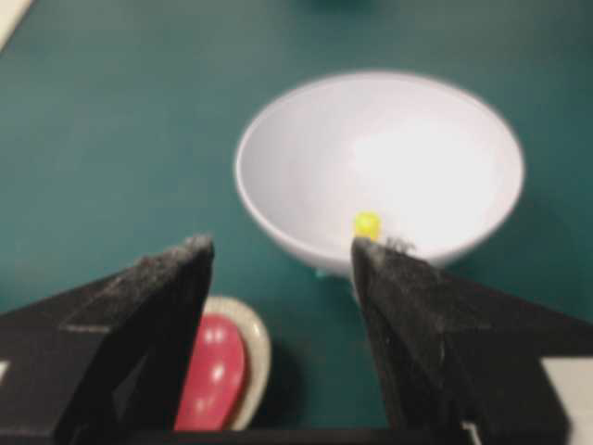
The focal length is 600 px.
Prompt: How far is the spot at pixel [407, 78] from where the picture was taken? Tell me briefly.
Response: Maybe 374 millimetres.

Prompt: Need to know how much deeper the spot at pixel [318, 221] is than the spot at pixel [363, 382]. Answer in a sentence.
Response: The spot at pixel [318, 221] is 62 millimetres farther back.

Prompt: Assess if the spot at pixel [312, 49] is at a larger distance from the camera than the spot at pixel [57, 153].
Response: Yes.

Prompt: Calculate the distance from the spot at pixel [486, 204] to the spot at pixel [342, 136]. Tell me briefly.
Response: Just about 105 millimetres.

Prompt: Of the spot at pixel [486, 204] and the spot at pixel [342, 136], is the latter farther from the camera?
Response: Yes.

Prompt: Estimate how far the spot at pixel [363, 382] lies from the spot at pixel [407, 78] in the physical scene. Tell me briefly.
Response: 188 millimetres

